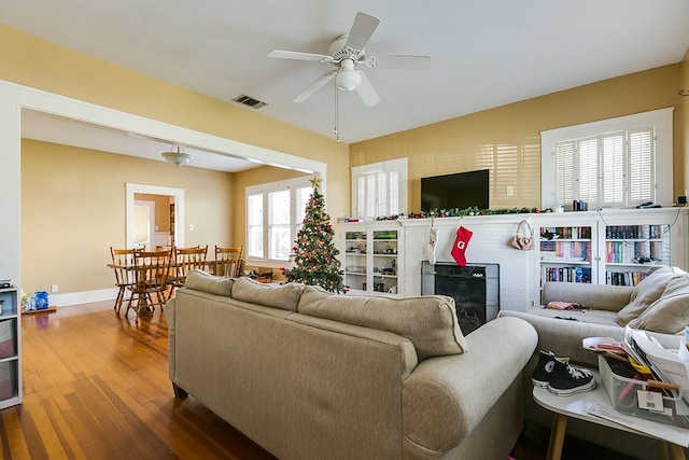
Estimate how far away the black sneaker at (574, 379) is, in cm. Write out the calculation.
Edge pixels: (552, 370), (595, 387)
Physical size across the line of sight ≈ 20.1 cm
Apparent size = √((595 − 552)² + (387 − 370)²) = 46 px
Focal length ≈ 330 px
Depth = focal length × physical size ÷ apparent size = 330 × 20.1 ÷ 46 = 144.2 cm
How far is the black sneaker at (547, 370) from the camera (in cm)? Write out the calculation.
Edge pixels: (553, 352), (539, 387)
Physical size across the line of sight ≈ 16.7 cm
Apparent size = √((553 − 539)² + (387 − 352)²) = 38 px
Depth = focal length × physical size ÷ apparent size = 330 × 16.7 ÷ 38 = 145.0 cm
